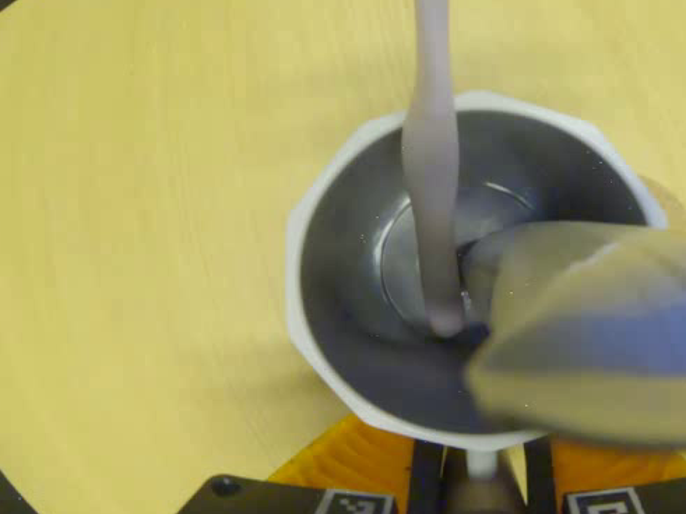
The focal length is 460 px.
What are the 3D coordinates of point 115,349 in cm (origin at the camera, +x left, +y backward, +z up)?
(16.4, -28.2, -7.9)

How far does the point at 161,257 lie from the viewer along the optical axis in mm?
277

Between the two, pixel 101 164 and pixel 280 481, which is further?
pixel 101 164

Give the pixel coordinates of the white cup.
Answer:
[358,162]

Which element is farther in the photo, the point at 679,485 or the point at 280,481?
the point at 280,481

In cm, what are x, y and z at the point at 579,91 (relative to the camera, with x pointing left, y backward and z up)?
(-14.1, -22.5, 11.3)

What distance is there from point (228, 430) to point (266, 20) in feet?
1.016

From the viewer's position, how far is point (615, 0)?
219mm

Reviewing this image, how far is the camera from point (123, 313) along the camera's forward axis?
0.281 metres

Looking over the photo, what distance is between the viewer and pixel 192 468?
26.8 centimetres

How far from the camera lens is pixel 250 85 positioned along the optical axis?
271 mm

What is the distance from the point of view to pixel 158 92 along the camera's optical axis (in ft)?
0.945

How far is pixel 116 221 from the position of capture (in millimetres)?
287

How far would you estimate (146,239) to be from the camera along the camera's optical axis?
0.280 meters

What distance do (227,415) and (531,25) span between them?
0.345 m

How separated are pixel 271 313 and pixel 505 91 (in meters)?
0.204

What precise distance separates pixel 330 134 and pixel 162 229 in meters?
0.130

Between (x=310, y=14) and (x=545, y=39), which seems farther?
(x=310, y=14)
